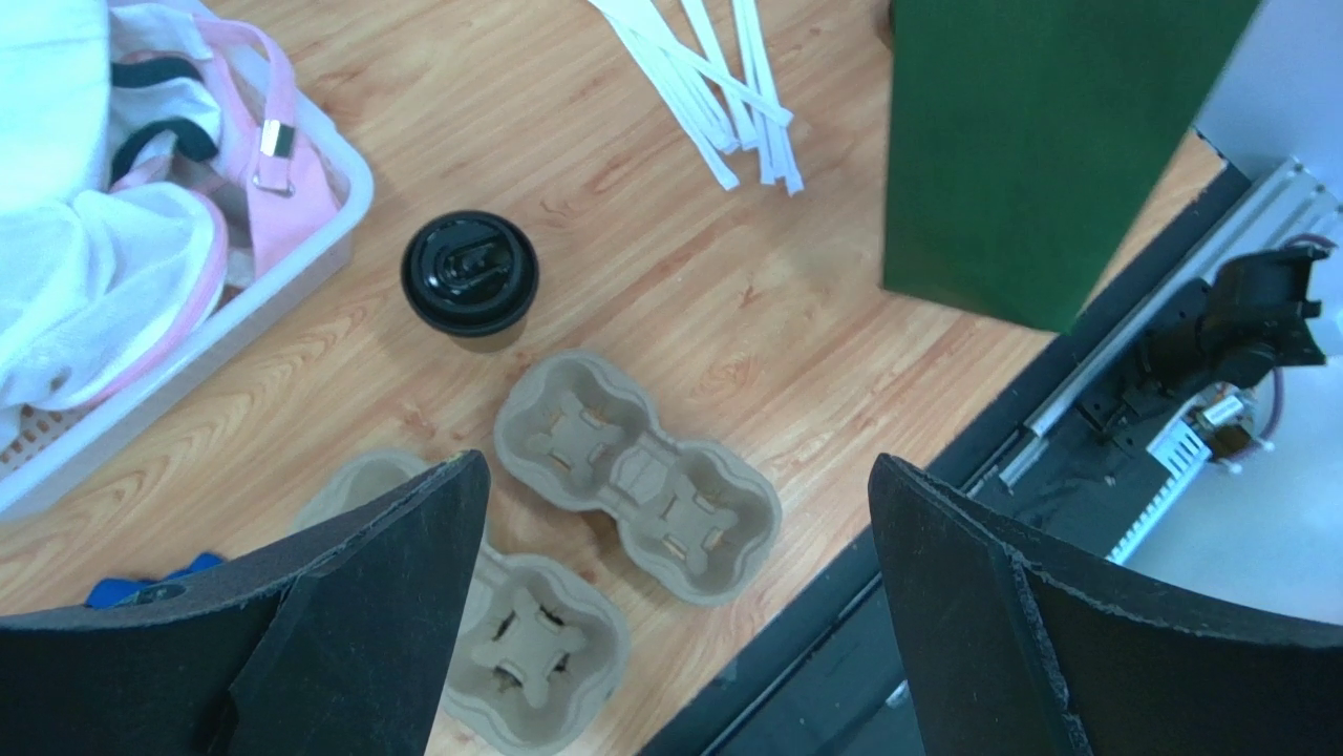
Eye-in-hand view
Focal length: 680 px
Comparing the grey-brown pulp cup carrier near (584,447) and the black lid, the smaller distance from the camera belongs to the black lid.
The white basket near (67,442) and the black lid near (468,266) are 9.5 inches apart.
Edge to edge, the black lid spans 3.4 inches.
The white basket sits 14.9 inches from the camera.
